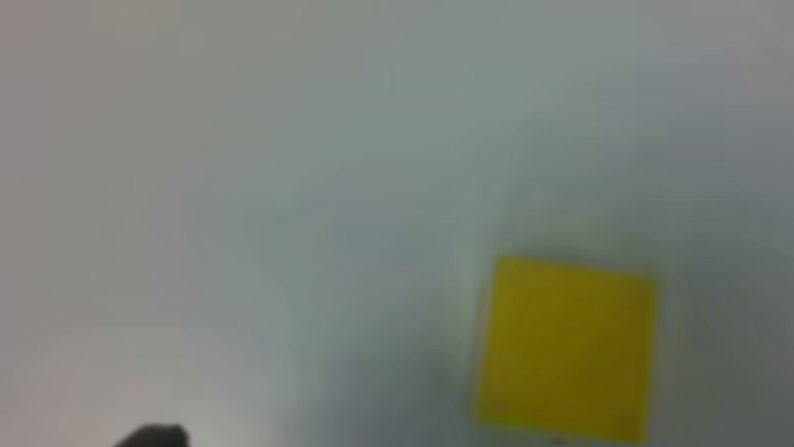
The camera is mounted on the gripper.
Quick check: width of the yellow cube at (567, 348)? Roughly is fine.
around 4 cm

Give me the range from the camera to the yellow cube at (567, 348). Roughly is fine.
around 20 cm

